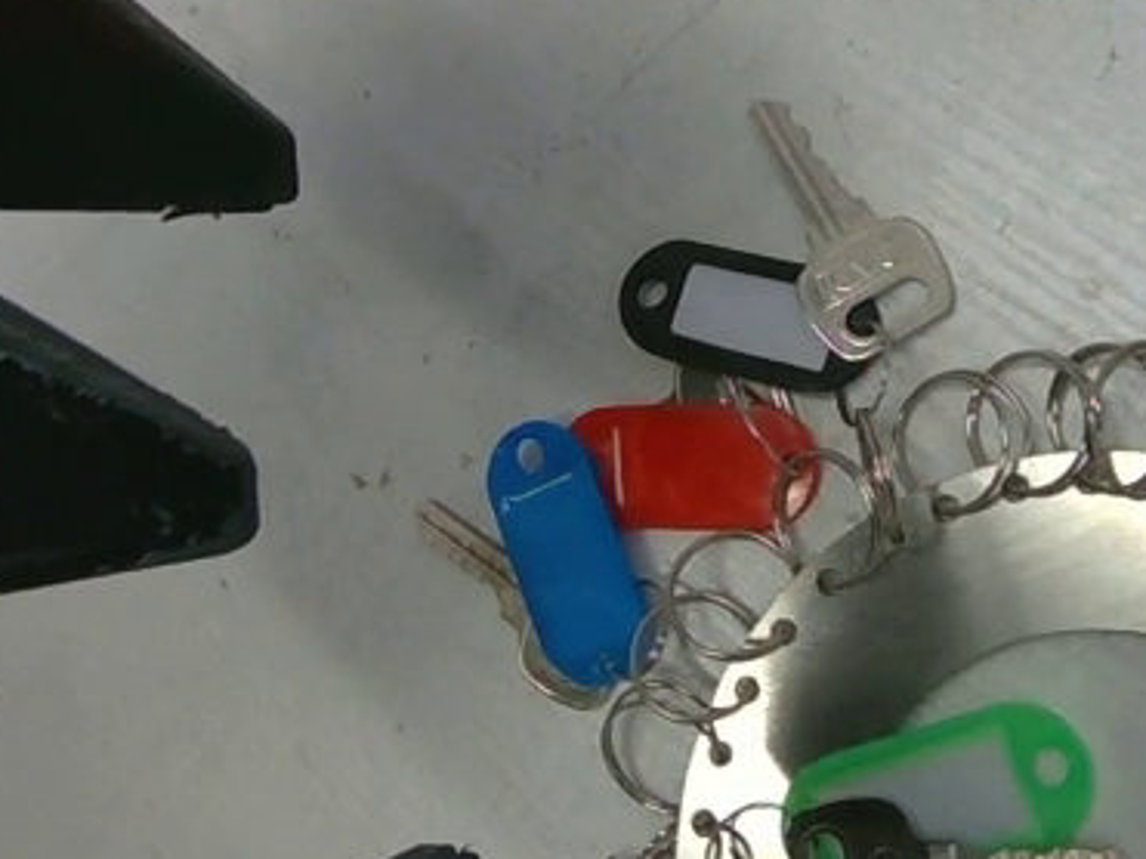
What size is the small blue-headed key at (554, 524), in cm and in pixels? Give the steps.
Physical size: about 4.7 cm
Edge pixels: (518, 428), (613, 680)
Size in pixels = sqrt((613 - 518)^2 + (680 - 428)^2) = 269 px
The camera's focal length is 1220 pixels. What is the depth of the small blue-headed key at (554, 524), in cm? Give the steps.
Depth = focal length * physical size / size in pixels = 1220 * 4.7 / 269 = 21.3 cm
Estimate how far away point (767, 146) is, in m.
0.210
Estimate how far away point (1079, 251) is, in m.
0.186
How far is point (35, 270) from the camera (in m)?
0.286
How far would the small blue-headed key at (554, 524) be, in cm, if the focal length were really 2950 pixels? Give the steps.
Depth = focal length * physical size / size in pixels = 2950 * 4.7 / 269 = 51.5 cm
